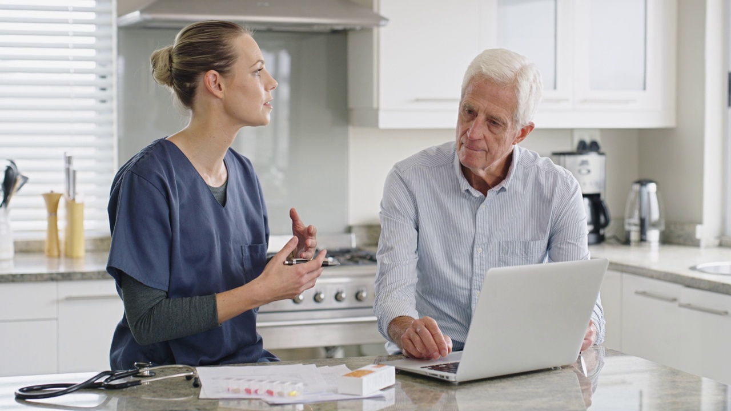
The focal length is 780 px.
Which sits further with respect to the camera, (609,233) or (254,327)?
(609,233)

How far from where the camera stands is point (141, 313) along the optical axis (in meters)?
1.61

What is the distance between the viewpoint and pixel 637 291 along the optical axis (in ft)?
9.85

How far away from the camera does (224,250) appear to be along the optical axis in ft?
5.87

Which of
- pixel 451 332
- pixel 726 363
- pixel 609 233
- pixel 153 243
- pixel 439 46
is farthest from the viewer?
pixel 609 233

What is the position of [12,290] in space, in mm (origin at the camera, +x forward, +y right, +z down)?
(2758, -1253, 303)

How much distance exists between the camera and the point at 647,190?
3531 mm

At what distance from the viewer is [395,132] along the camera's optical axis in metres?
3.65

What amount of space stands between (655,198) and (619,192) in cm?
40

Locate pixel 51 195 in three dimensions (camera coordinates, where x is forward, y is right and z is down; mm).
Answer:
(3123, -1261, -40)

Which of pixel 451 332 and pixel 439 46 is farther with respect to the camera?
pixel 439 46

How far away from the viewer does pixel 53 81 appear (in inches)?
130

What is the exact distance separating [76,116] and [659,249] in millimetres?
2615

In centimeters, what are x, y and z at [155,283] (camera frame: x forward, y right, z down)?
(162, -44, 16)

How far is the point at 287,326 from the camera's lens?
118 inches

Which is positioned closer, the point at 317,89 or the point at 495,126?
the point at 495,126

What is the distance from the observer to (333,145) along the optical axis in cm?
359

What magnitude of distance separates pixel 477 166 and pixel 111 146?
6.55ft

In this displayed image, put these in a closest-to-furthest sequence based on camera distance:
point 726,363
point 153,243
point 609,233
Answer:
point 153,243
point 726,363
point 609,233

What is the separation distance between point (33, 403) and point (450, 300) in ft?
3.26

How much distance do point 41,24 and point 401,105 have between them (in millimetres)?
1556

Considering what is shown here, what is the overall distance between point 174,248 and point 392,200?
565 mm

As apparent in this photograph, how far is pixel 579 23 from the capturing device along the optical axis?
3.40 meters
